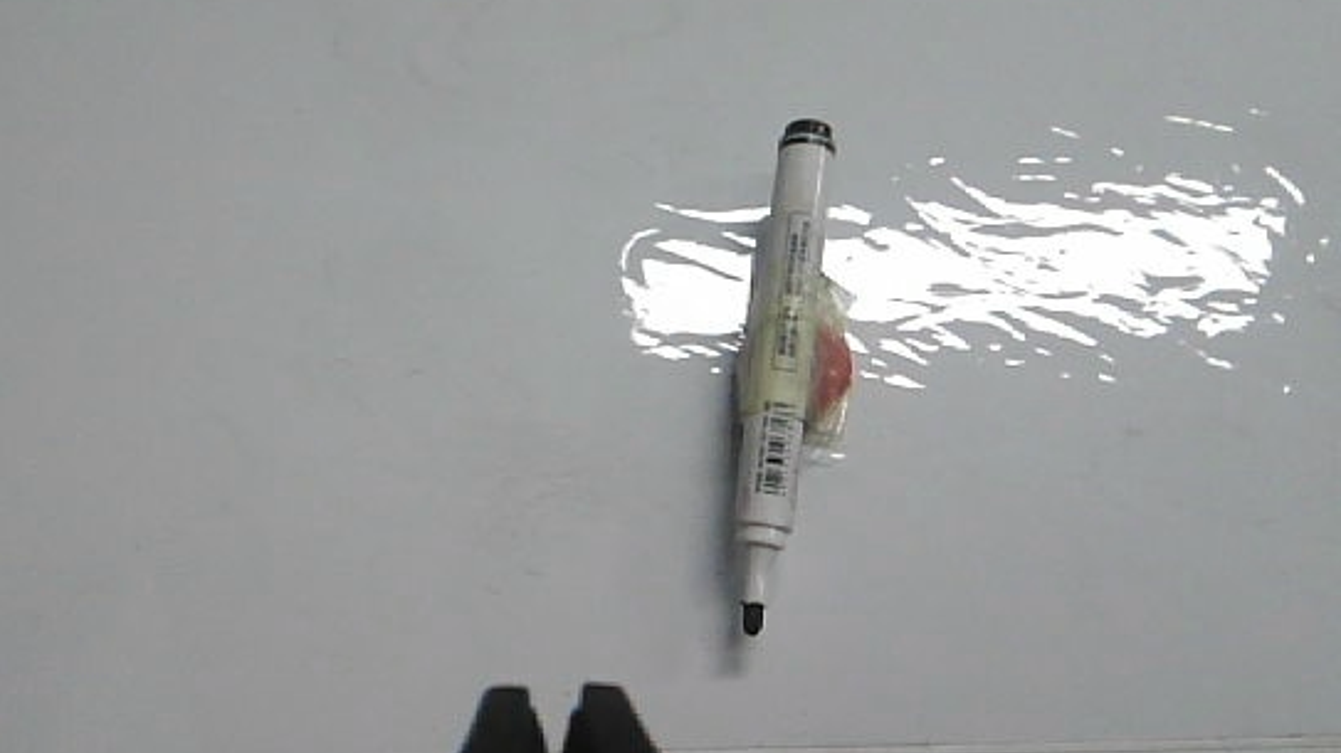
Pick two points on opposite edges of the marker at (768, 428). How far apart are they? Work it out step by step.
Real size ≈ 13.4 cm
Edges: (742, 620), (810, 118)
Apparent size = √((810 - 742)² + (620 - 118)²) = 507 px
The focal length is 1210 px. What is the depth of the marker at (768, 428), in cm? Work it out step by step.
Depth = focal length × real size / apparent size = 1210 × 13.4 / 507 = 32.0 cm
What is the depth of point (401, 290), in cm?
34.3
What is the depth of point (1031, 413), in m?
0.33
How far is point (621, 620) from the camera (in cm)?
30.7
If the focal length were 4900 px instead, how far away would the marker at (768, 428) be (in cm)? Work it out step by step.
Depth = focal length × real size / apparent size = 4900 × 13.4 / 507 = 129.5 cm
